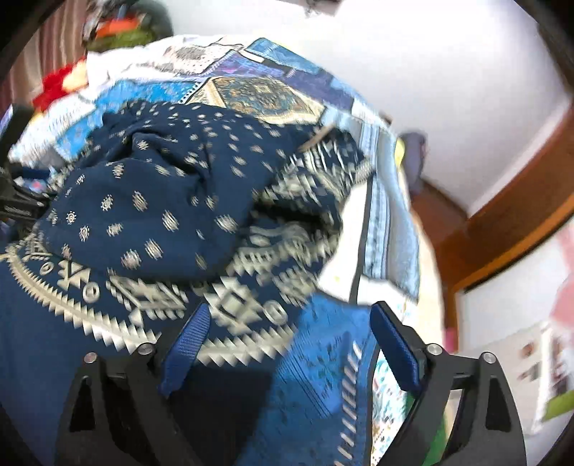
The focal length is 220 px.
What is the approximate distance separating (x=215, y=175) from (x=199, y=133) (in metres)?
0.076

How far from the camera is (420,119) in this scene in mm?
1200

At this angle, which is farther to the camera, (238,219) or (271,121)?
(271,121)

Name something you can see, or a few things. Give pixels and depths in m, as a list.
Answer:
- blue bedspread (323,376): 0.124 m

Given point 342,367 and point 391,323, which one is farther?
point 342,367

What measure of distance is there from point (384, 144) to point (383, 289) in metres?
0.352

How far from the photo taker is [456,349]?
799mm

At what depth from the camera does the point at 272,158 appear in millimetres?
215

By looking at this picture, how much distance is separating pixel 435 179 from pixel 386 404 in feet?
6.451

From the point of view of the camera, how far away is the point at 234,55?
482 mm

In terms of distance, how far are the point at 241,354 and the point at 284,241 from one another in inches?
3.82

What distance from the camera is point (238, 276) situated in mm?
135

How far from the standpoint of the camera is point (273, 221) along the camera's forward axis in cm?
19.6

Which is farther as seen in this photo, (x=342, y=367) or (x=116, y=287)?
(x=342, y=367)

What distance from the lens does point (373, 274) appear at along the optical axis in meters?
0.196

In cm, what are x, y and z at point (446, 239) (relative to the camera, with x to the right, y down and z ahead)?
(116.7, -1.3, 132.7)

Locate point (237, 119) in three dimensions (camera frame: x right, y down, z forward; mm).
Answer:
(-65, -153, 242)

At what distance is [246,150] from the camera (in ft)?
0.669
